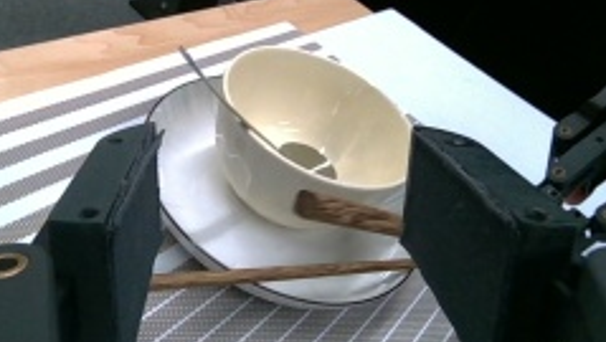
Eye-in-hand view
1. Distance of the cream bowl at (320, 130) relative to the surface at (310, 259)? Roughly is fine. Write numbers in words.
nine centimetres
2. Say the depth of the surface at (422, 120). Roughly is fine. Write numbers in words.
fifty-one centimetres
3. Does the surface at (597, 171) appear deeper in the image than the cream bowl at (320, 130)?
no
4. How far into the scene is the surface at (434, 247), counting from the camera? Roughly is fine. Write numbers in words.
ten centimetres
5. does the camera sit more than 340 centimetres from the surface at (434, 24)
no
